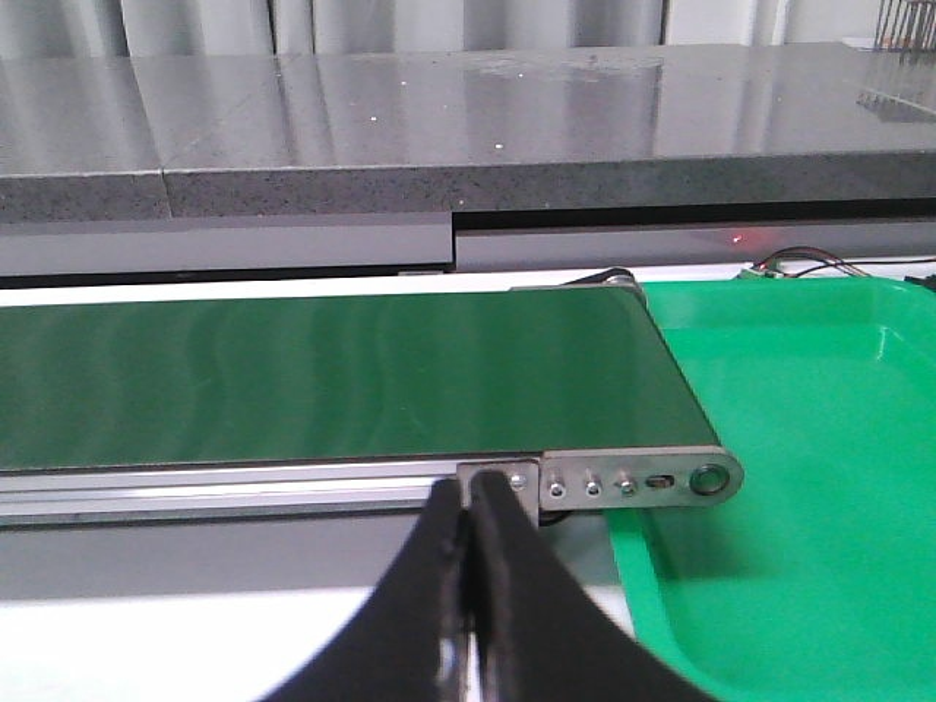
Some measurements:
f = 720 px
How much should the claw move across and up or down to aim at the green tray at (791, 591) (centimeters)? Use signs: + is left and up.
-13.5, -13.9
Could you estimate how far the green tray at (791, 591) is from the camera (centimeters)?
30.8
